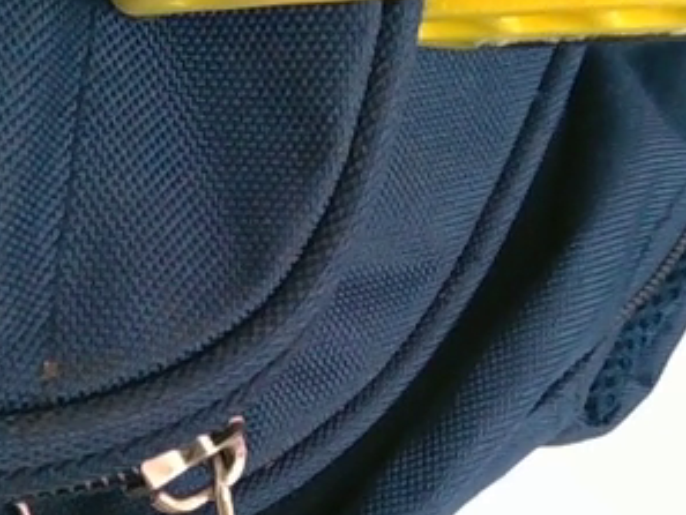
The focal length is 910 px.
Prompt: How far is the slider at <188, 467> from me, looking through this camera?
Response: 9.9 cm

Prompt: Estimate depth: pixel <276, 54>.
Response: 8.8 cm

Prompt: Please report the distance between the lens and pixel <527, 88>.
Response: 12.8 cm

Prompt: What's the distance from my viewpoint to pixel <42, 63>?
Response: 8.0 cm

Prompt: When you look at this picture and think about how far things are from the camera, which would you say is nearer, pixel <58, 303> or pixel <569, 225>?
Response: pixel <58, 303>

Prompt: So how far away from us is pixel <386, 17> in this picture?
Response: 8.6 cm

